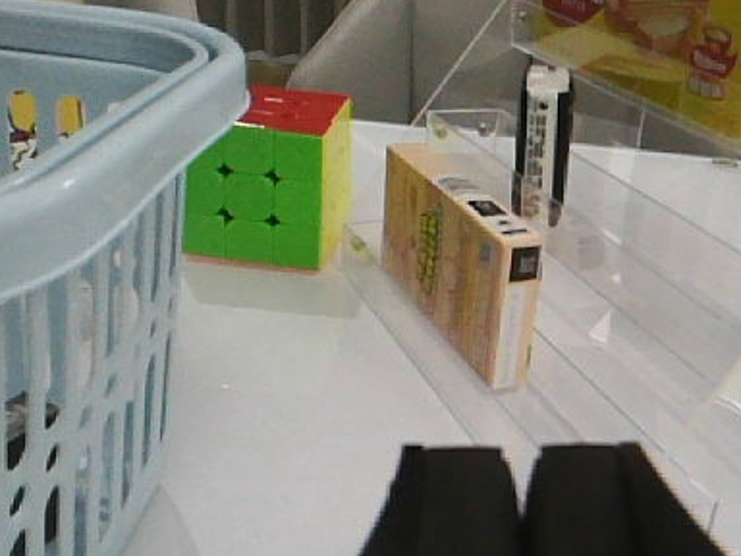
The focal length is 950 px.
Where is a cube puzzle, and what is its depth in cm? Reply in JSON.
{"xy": [271, 174], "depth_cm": 57.2}
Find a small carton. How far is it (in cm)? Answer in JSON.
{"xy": [458, 259], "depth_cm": 49.9}
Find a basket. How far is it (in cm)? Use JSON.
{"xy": [51, 205], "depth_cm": 20.4}
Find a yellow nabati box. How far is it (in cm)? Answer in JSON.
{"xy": [686, 2], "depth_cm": 45.3}
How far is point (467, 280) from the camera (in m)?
0.490
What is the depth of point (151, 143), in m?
0.250
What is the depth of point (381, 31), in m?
1.029
